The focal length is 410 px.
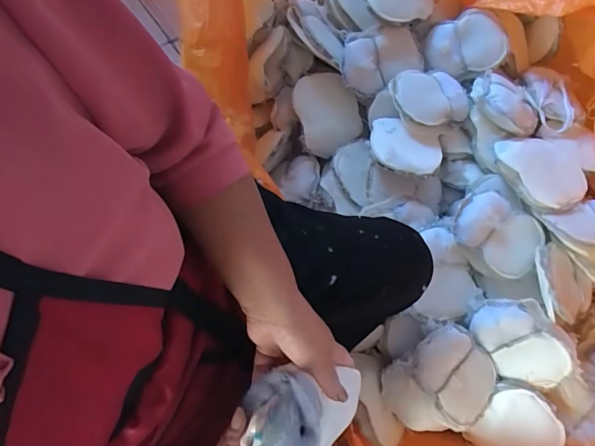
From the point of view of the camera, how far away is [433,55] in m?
0.83

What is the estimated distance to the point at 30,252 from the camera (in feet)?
0.72

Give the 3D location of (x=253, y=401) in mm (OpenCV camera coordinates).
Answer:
(-39, 169, 406)

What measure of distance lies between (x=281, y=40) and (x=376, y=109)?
24.4 centimetres

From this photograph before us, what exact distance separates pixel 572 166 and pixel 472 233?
23.6cm

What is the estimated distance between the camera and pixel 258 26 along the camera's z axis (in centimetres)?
84.1

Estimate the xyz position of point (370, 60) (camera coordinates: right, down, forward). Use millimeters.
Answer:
(148, -325, 785)

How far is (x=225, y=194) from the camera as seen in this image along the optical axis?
0.40 m

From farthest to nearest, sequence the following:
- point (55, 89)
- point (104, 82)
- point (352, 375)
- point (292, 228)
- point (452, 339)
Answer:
point (452, 339)
point (292, 228)
point (352, 375)
point (104, 82)
point (55, 89)

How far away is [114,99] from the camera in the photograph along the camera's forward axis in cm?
27.6

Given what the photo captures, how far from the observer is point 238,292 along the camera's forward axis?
40.6 centimetres

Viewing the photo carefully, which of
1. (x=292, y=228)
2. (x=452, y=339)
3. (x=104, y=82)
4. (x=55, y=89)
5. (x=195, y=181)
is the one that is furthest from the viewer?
(x=452, y=339)

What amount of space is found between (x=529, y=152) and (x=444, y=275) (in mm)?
293

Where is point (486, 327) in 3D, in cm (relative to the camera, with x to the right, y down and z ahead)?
(33.7, 18.4, 69.5)

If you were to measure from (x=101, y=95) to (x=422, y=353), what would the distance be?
60.7 cm

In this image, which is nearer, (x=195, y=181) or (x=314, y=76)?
(x=195, y=181)

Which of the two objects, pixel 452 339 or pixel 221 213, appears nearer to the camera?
pixel 221 213

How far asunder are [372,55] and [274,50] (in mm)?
205

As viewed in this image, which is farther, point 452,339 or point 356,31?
point 356,31

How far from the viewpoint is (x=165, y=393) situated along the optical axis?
365 mm

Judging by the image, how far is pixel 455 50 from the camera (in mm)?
817

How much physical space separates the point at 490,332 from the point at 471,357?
62mm

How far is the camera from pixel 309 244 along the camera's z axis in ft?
1.77
